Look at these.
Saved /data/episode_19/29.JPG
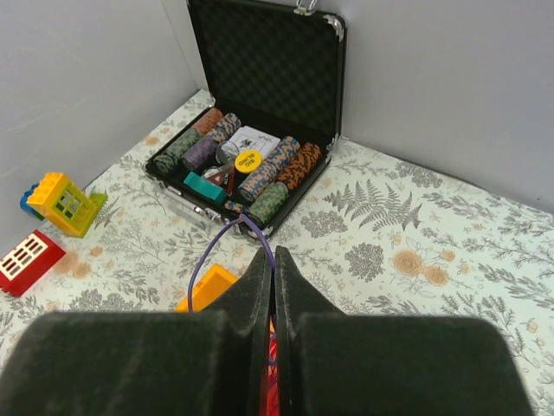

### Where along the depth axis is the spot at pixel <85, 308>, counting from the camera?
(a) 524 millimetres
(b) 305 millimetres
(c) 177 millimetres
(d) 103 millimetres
a

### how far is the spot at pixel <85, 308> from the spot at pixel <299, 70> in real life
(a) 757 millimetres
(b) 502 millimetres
b

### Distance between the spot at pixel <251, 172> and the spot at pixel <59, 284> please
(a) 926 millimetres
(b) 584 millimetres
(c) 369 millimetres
c

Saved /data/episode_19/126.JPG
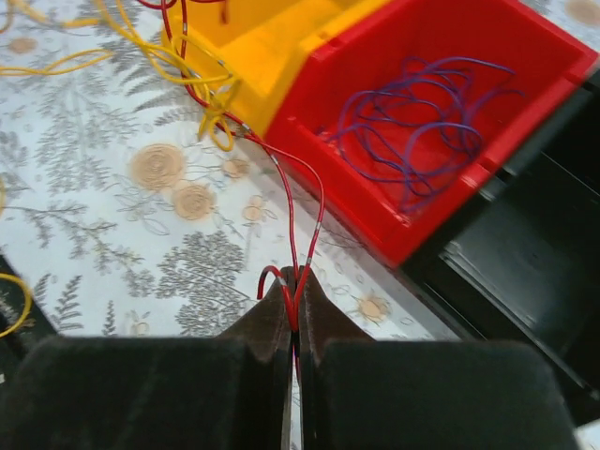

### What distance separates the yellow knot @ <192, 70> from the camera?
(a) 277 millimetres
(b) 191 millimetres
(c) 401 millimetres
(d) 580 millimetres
a

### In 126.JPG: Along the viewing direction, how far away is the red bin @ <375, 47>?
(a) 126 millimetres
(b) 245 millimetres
b

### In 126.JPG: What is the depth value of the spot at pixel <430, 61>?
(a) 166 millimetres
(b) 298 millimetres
b

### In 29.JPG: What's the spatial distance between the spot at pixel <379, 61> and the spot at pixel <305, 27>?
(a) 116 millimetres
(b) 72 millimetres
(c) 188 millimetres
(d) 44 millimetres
a

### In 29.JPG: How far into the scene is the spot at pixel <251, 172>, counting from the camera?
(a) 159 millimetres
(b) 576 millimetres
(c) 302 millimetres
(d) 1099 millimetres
b

